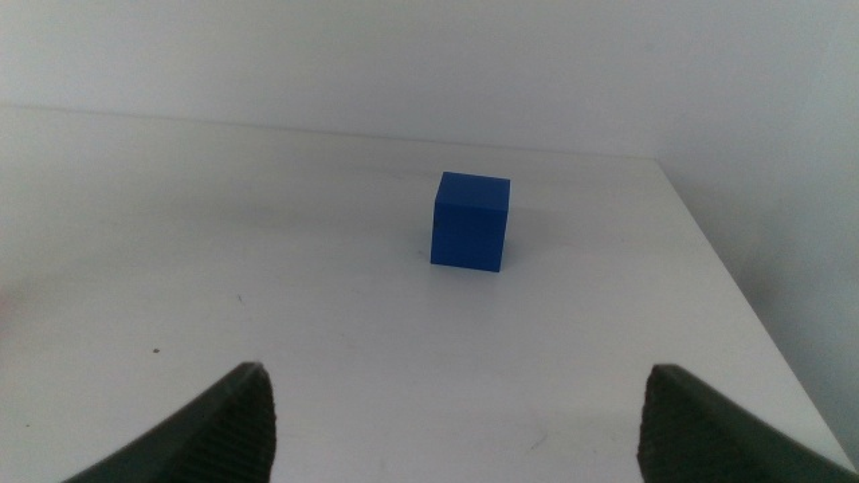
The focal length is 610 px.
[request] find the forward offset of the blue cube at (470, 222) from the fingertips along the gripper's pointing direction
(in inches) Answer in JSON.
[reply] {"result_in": 11.8}
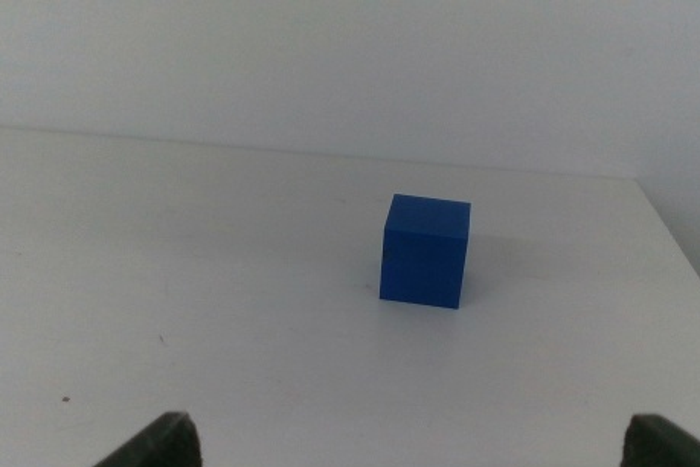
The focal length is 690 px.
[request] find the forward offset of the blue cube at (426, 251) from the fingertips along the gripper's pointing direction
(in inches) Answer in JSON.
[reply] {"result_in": 11.8}
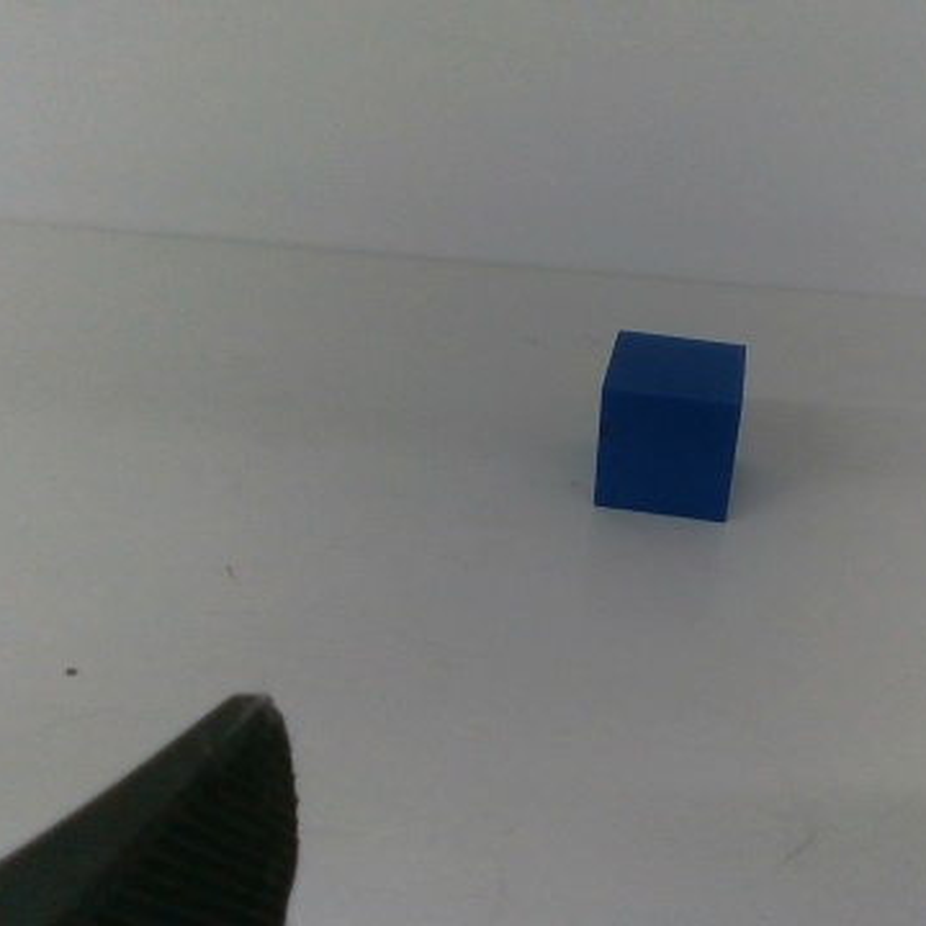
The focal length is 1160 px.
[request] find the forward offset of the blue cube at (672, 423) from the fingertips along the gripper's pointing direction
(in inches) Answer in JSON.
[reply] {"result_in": 11.8}
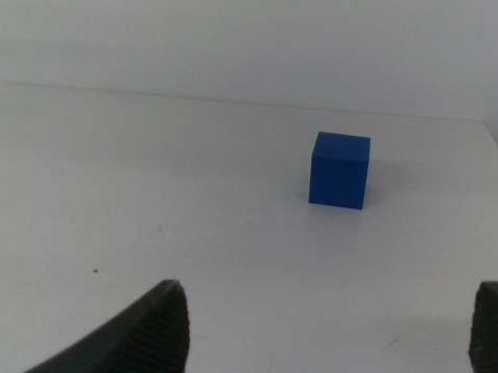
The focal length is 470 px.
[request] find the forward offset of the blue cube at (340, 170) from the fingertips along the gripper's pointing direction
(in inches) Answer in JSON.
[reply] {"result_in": 11.8}
